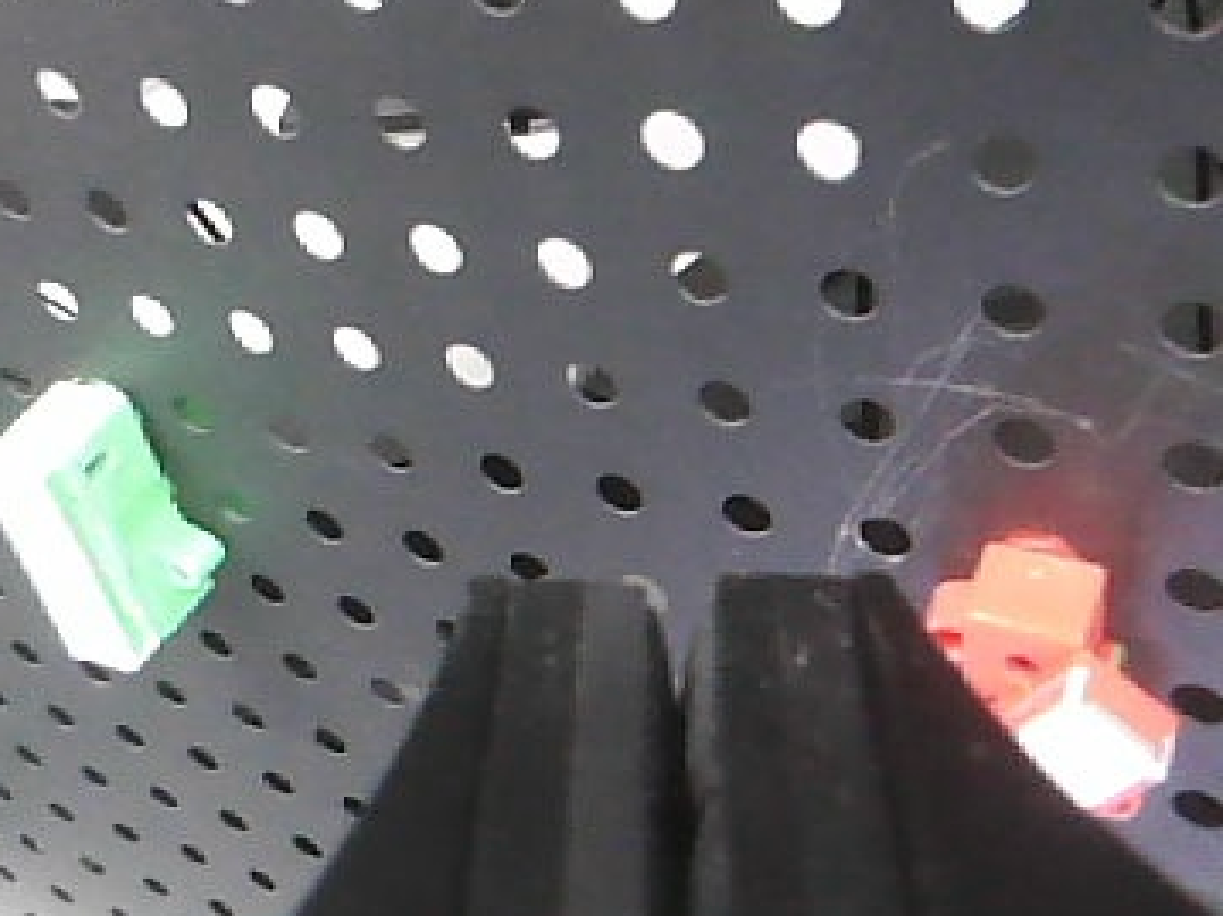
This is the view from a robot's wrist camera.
**Sweeping your gaze from the left side of the picture, which of the green-and-white upright toggle or the white lever would you notice later?
(A) the green-and-white upright toggle
(B) the white lever**
(B) the white lever

**Is it true that the white lever is anywhere but the right half of the image?
(A) yes
(B) no**
(B) no

**If y counts upward from the bottom of the image, does min(y of the green-and-white upright toggle, y of the white lever) equal the y of the green-and-white upright toggle?
(A) no
(B) yes**
(A) no

**Which way would a fan aimed from the green-and-white upright toggle at the red switch push the air, right or left as seen by the camera?
(A) right
(B) left**
(A) right

**To centre the red switch in the photo, should the red switch be slid right or left, as seen from the camera?
(A) left
(B) right**
(A) left

